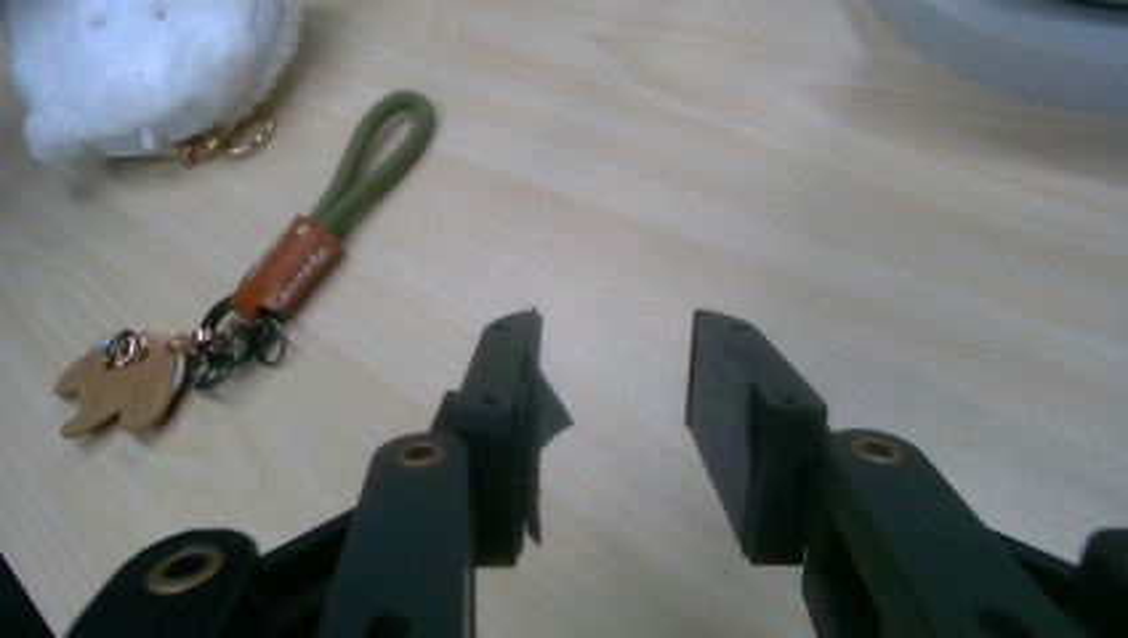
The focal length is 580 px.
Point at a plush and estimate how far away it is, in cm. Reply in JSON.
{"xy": [139, 73], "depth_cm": 23.8}
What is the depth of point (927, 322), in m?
0.140
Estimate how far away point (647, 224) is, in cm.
17.5
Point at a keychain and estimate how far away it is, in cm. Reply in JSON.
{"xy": [126, 378], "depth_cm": 19.8}
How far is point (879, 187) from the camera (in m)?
0.160
